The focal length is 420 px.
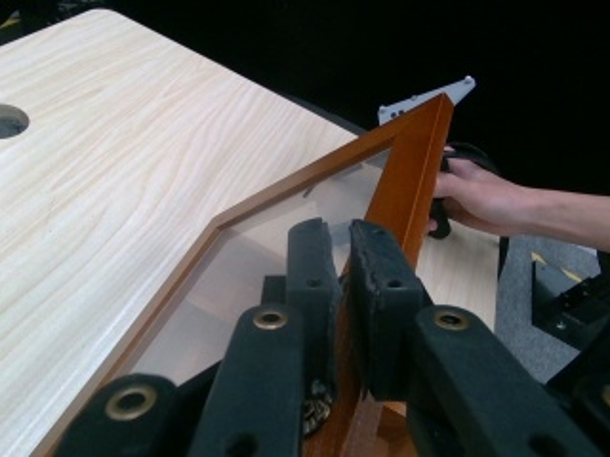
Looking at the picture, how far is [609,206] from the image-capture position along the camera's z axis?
38.7 centimetres

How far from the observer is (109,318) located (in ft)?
1.006

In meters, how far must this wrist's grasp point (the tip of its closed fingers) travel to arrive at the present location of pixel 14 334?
0.273

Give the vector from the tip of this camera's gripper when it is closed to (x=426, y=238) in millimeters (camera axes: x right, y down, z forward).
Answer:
(130, 4, 360)

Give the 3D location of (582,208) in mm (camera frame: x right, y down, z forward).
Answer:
(260, -19, 389)

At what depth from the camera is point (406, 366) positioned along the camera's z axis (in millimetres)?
80

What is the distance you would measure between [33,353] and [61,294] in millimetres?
46

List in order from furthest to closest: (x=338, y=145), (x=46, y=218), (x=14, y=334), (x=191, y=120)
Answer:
(x=338, y=145) > (x=191, y=120) > (x=46, y=218) > (x=14, y=334)

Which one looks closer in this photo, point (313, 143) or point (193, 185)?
point (193, 185)

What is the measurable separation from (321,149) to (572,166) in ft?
1.313

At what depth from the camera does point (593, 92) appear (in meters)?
0.557

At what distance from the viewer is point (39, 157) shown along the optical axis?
1.218ft

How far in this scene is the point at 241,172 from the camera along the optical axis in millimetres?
444

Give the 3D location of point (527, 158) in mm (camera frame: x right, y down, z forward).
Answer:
(346, -108, 649)

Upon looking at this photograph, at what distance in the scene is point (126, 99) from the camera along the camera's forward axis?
17.85 inches

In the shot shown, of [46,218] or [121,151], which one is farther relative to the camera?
[121,151]

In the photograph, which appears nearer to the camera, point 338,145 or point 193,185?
point 193,185

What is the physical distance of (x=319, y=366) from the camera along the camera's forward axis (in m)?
0.082

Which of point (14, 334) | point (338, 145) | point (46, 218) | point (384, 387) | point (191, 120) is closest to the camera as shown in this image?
point (384, 387)

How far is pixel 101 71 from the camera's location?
0.469 m

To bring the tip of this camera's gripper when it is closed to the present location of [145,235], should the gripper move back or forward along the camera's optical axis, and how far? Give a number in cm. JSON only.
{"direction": "forward", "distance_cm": 24.6}

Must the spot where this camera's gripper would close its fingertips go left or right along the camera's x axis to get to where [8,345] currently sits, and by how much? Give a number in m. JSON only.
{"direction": "left", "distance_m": 0.208}

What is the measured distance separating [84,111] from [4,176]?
0.111m

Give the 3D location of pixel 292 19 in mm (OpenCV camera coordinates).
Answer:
(-20, -339, 669)

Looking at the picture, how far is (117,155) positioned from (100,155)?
0.051ft

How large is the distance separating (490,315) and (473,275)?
48 mm

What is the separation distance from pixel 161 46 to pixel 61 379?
430mm
